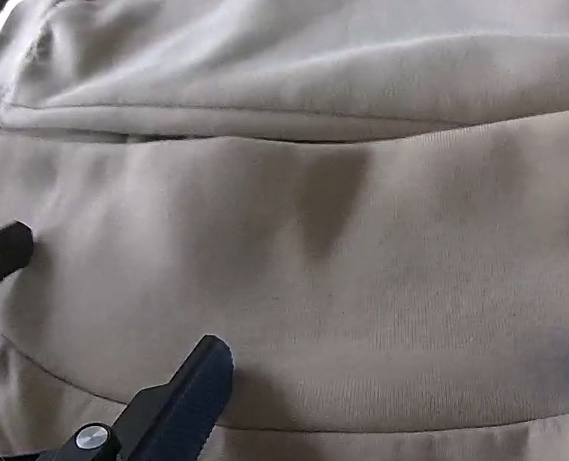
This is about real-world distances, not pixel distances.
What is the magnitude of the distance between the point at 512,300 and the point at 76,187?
16.4 cm

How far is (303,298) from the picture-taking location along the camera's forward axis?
12.9 centimetres

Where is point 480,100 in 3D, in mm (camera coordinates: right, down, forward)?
(58, -40, 126)

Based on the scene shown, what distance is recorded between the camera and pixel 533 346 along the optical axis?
0.336ft

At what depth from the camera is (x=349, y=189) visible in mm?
136

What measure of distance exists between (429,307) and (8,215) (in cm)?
18.7

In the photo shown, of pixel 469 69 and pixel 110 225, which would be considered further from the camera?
pixel 110 225

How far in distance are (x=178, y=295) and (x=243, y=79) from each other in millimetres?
75

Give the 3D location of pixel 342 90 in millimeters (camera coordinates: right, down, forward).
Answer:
(17, -44, 141)

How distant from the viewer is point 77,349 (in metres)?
0.147

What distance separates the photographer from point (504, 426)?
3.84 inches

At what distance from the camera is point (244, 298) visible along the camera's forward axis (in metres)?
0.135

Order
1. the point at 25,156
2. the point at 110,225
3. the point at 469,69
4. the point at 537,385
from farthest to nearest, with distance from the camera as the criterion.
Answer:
the point at 25,156 > the point at 110,225 > the point at 469,69 > the point at 537,385

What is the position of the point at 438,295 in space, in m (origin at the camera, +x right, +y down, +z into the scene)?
(0.040, 0.018, 0.117)

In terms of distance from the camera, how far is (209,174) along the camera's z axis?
0.476ft

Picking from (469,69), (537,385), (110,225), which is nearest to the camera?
(537,385)

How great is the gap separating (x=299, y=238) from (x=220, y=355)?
0.042 meters

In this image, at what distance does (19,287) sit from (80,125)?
0.072 metres

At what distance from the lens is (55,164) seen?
0.185 m

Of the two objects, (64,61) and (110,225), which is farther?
(64,61)

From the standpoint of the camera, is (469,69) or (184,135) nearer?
(469,69)

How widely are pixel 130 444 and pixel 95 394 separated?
0.237ft

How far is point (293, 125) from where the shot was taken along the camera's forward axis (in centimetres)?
14.9
